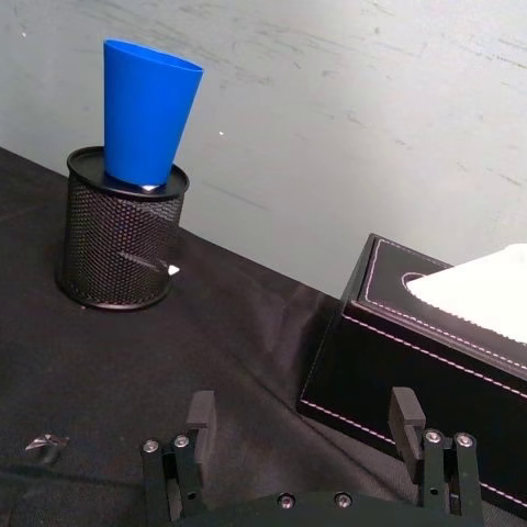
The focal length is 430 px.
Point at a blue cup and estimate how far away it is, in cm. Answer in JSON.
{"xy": [152, 85], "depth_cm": 25.6}
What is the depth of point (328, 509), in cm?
10.4
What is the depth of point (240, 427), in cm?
26.6
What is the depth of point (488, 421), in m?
0.256
